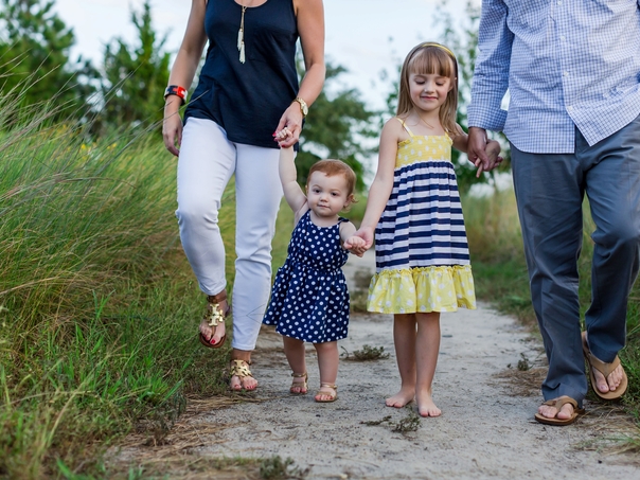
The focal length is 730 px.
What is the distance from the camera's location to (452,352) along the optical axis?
4574 millimetres

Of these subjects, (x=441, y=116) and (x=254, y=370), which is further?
(x=254, y=370)

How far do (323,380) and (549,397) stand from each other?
3.15ft

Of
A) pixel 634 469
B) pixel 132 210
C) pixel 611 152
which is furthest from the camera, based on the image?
pixel 132 210

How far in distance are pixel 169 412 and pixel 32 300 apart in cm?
80

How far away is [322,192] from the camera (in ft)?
10.6

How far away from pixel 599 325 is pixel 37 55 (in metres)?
20.1

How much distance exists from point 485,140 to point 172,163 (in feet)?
9.59

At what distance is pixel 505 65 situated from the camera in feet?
10.8

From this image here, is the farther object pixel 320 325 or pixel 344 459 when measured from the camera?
pixel 320 325

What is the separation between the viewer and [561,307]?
2980mm

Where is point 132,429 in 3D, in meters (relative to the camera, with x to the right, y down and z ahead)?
(-0.65, 0.65, 2.53)

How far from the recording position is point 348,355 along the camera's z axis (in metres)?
4.33

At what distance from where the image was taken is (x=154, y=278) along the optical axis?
4.44 meters

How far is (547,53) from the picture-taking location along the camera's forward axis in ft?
9.67

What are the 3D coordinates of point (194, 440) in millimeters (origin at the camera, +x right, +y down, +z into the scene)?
(-429, 685, 2503)

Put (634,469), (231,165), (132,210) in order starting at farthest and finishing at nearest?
(132,210) > (231,165) > (634,469)

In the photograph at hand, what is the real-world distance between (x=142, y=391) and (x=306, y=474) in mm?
851

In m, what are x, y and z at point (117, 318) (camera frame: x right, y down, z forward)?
(-0.95, 0.37, 3.42)

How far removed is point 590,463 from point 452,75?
168cm

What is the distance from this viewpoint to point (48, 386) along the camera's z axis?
254cm

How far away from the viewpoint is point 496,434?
8.85ft

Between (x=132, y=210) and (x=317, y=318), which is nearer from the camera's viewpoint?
(x=317, y=318)
